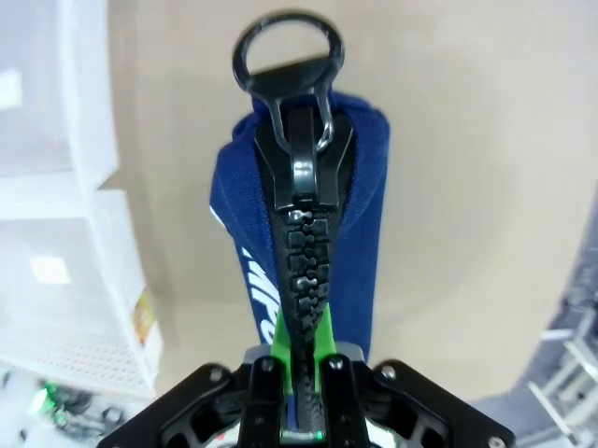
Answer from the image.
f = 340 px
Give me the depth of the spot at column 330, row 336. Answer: 11.3 cm
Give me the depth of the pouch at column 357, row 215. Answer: 11.0 cm
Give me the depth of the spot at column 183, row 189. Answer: 27.8 cm
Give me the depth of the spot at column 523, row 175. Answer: 27.1 cm
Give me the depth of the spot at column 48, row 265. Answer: 31.3 cm
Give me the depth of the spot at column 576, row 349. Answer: 155.1 cm
